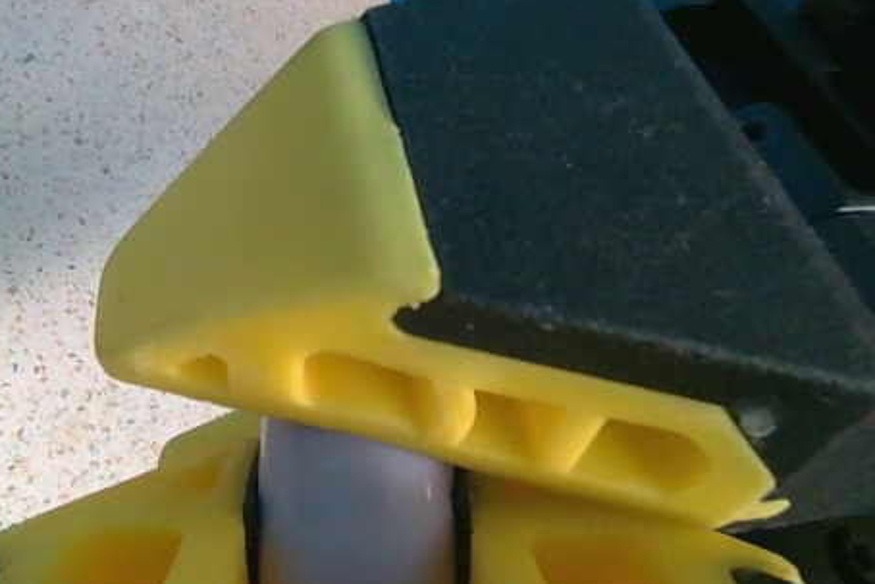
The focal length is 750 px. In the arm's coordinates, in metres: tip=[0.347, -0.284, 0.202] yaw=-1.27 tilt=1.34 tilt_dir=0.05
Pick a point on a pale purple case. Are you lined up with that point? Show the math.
Pale purple case: at (351, 548)
Where the gripper would land if it went straight down: (360, 484)
Gap right in the picture ≈ -0.015 m
Gap up in the picture ≈ -0.015 m
Picture right, in the arm's axes = (cos(yaw), sin(yaw)) = (cos(-1.27), sin(-1.27)) = (0.296, -0.955)
Picture up, in the arm's axes = (-sin(yaw), cos(yaw)) = (0.955, 0.296)
Move = gap right × picture right + gap up × picture up = -0.015 × (0.296, -0.955) + (-0.015) × (0.955, 0.296) = (-0.019, 0.010) m
Goal = tip + move = (0.347, -0.284) + (-0.019, 0.010) = (0.328, -0.274) m
Length of the move = √((-0.019)² + 0.010²) = 0.021 m
Lined up (within 0.02 m)? 0.021 ≥ 0.02, so no
